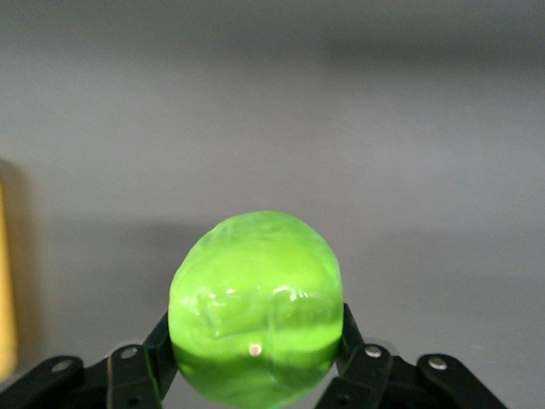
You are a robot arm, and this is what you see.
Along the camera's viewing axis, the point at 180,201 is thirty-seven centimetres out.
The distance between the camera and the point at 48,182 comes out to thirty-seven centimetres.
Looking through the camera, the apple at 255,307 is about eleven centimetres away.
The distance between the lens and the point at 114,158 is thirty-six centimetres.
